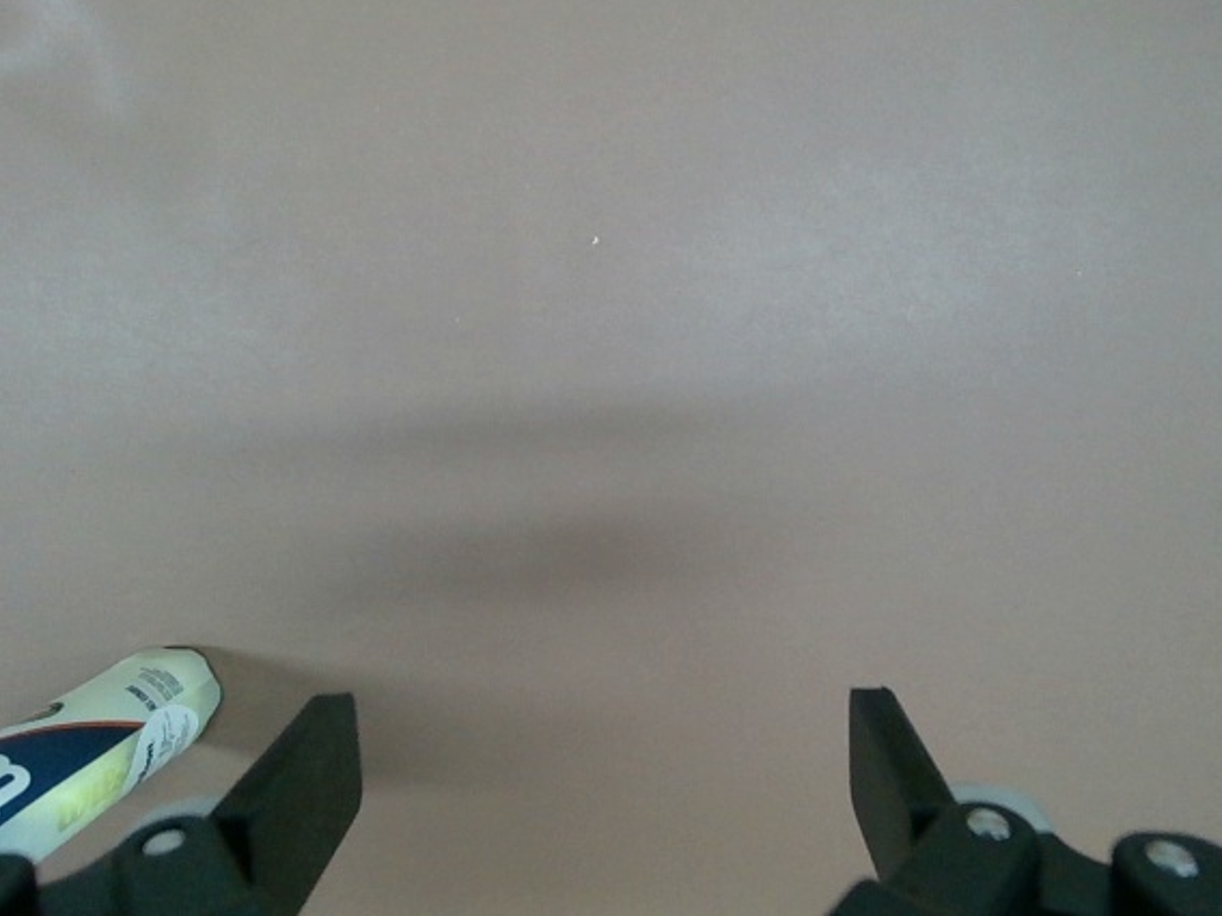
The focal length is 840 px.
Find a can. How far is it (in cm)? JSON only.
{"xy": [44, 776], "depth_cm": 42.9}
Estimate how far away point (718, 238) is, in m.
0.547
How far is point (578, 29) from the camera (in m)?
0.543
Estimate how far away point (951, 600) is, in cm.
55.3
